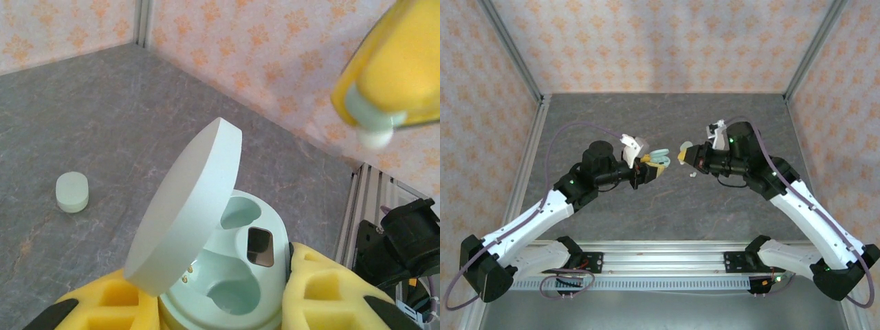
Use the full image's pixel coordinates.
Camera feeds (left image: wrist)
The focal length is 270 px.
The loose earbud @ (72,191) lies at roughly 36.9 centimeters from the camera.
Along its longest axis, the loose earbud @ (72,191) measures 6.0 centimeters.
